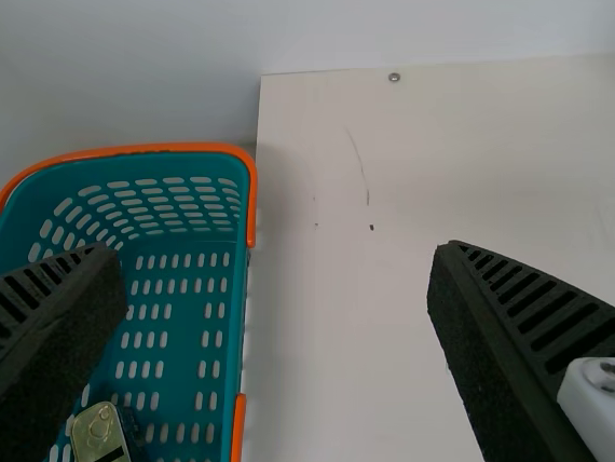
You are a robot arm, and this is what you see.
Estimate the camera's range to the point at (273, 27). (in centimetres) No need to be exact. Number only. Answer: 49
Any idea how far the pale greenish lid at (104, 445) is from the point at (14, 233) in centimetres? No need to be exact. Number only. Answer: 25
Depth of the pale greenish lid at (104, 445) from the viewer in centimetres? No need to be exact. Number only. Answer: 46
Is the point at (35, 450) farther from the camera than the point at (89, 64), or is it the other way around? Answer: point at (89, 64)
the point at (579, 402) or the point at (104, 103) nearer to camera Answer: point at (579, 402)
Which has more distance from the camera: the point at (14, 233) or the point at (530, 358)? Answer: point at (14, 233)
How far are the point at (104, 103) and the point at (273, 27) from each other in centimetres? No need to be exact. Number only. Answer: 28
